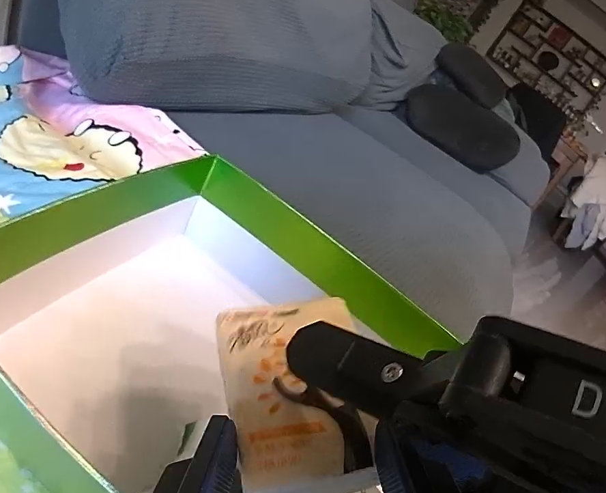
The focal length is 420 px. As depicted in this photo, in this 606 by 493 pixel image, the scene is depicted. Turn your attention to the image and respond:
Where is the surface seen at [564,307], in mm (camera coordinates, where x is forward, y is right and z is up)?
(2636, 1909, -375)

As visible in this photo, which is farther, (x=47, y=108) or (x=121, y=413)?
(x=47, y=108)

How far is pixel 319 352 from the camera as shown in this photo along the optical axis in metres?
0.110

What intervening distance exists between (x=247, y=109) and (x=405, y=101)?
82.6cm

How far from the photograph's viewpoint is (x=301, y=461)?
0.109m

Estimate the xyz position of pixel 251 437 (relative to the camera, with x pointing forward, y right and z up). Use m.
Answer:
(0.110, -0.015, -0.054)

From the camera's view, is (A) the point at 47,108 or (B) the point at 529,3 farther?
(B) the point at 529,3

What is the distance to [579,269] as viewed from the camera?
325.7 centimetres

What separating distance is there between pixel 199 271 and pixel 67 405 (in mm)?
138

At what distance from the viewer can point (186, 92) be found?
0.497 meters

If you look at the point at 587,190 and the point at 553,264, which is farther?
the point at 553,264

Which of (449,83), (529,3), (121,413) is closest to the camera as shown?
(121,413)

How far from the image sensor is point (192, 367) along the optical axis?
0.224 metres

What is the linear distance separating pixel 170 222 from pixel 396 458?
231 mm

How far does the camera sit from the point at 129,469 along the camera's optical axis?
0.161m

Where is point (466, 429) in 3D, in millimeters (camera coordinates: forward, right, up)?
(60, 27, -29)

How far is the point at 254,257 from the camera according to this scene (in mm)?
289

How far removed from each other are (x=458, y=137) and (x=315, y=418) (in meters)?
1.257

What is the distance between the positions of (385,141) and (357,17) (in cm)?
30.4

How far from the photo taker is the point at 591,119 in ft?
11.780

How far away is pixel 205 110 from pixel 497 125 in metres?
1.029

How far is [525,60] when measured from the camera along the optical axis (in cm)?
381.8

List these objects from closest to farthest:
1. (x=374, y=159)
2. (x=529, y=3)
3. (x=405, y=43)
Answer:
(x=374, y=159)
(x=405, y=43)
(x=529, y=3)
